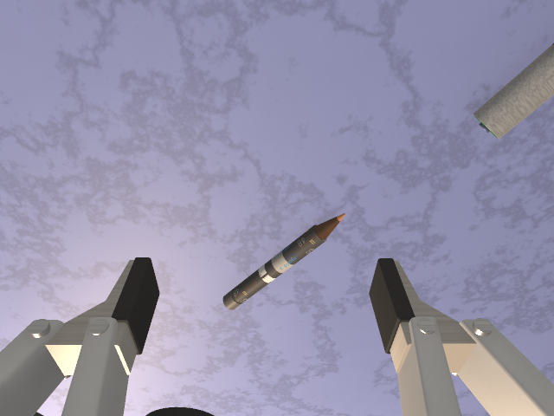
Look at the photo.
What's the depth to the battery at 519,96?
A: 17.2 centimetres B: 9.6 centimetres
A
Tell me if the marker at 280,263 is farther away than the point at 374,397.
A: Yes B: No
B
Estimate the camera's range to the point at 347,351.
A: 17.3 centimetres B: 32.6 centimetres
B
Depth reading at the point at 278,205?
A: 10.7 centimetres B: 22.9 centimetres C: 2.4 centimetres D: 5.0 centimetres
B
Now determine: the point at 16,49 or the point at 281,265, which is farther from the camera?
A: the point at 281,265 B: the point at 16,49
A
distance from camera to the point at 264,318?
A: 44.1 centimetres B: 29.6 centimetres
B
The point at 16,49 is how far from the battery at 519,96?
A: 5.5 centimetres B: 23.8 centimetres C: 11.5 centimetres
B
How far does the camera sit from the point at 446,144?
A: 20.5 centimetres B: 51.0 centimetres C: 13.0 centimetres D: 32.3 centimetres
A
